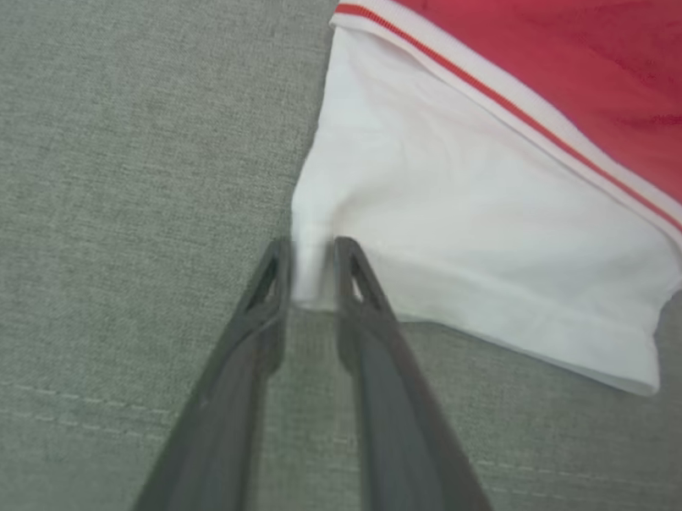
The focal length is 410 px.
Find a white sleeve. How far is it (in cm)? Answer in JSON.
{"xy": [484, 205], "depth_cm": 14.2}
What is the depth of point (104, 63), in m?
0.151
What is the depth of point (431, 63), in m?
0.163
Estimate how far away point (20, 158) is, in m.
0.131
